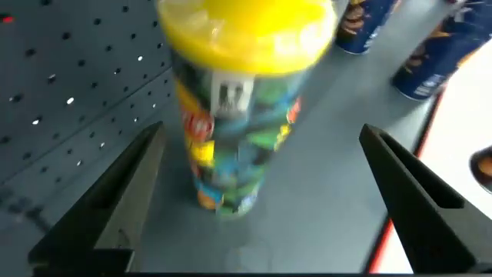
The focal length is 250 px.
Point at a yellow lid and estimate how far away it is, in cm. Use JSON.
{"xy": [255, 37], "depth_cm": 8.6}
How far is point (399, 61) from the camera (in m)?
0.427
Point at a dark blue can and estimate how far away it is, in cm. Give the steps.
Pixel: (460, 35)
Endpoints: (432, 32), (463, 63)
Size in pixels = sqrt((463 - 432)^2 + (63 - 32)^2) = 44 px
Actual size ≈ 5.4 cm
Distance from the camera = focal length * actual size / size in pixels = 250 * 5.4 / 44 = 30.7 cm
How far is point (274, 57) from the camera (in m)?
0.087
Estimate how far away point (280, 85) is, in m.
0.101
